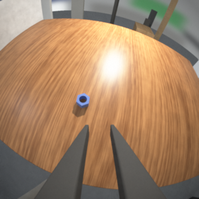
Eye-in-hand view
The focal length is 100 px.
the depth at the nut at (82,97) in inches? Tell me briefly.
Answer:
The camera is 8.1 inches from the nut at (82,97).
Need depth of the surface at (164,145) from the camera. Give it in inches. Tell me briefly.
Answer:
7.2 inches.
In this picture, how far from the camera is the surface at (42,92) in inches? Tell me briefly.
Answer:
It's roughly 8.1 inches from the lens.
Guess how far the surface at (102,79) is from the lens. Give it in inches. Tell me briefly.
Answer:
Around 9.6 inches.
